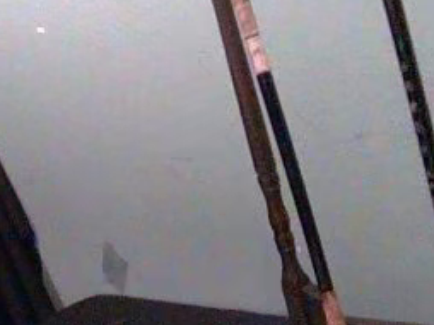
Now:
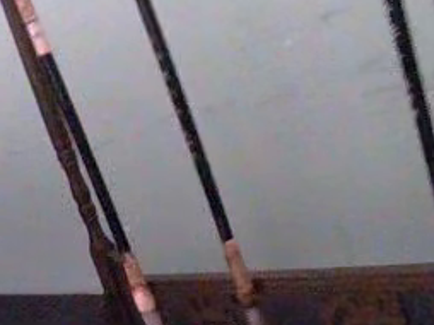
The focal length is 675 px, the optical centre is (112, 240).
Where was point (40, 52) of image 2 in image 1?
[258, 69]
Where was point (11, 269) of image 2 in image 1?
[163, 276]
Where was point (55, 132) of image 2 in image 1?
[259, 154]
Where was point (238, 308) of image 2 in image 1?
out of view
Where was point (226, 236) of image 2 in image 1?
out of view
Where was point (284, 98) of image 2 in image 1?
out of view
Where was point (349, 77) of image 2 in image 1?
out of view
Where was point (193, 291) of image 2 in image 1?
out of view
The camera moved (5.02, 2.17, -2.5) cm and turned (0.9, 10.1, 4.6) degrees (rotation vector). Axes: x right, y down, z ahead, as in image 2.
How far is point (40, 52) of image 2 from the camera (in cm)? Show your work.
Match in image 1: (258, 69)
Lens distortion: small
Without the rotation = (258, 69) rotated by (-0.9, -10.1, -4.6) degrees = (123, 77)
Disparity in x = 123 - 40 = 83 px
Pixels from centre = 123 - 112 = 11 px
Depth = (focal length · move right - pixels from centre · move ahead) / disparity = (675 · 5.02 - 11 · (-2.5)) / 83 = (3388.5 - (-27.5)) / 83 = 3416 / 83 = 41.2 cm
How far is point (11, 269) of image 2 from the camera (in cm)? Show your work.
Match in image 1: (163, 276)
Lens distortion: small
Without the rotation = (163, 276) rotated by (-0.9, -10.1, -4.6) degrees = (47, 287)
Disparity in x = 47 - 11 = 36 px
Pixels from centre = 47 - 112 = -65 px
Depth = (focal length · move right - pixels from centre · move ahead) / disparity = (675 · 5.02 - (-65) · (-2.5)) / 36 = (3388.5 - 162.5) / 36 = 3226 / 36 = 89.6 cm
